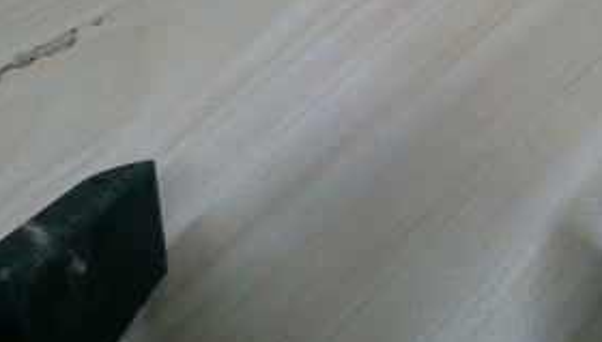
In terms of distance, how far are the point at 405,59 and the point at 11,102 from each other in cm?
10.4

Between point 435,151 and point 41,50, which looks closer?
point 435,151

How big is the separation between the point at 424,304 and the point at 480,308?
12 mm

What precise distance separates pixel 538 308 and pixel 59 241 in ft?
0.292

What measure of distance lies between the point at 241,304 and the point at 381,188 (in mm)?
40

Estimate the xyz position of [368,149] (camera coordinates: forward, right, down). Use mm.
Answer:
(113, 17, -5)

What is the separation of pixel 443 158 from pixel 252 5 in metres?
0.070

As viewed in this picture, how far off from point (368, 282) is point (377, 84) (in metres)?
0.051

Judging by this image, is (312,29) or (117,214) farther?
(312,29)

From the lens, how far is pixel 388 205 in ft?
0.351

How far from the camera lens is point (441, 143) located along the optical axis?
0.112 metres

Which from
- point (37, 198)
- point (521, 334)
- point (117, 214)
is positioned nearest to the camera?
point (117, 214)

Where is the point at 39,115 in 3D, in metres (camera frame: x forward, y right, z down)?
(0.126, -0.067, -0.015)

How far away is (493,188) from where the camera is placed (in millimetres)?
106

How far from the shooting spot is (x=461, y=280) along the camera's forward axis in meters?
0.099

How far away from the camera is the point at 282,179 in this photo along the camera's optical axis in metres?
0.112

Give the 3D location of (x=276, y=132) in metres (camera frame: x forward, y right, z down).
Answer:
(0.117, -0.006, -0.010)

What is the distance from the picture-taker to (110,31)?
0.444 ft

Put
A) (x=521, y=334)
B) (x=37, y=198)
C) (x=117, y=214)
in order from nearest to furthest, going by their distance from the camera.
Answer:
(x=117, y=214)
(x=521, y=334)
(x=37, y=198)

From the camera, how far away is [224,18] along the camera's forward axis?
13.4 cm

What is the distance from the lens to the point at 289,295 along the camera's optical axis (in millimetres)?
101

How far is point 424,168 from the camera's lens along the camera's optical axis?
0.360ft

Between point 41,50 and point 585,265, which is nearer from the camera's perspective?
point 585,265
